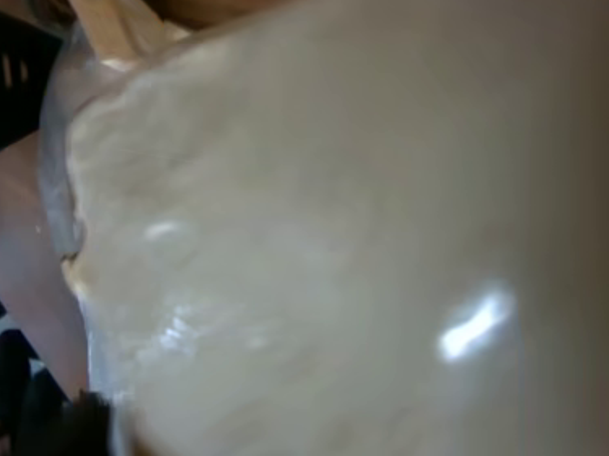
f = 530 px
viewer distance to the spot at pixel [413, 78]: 3 in.
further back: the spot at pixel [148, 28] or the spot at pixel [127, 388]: The spot at pixel [127, 388].
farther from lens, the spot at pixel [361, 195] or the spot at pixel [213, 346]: The spot at pixel [213, 346].
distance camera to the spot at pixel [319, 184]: 4 in.
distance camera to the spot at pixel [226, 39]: 4 in.
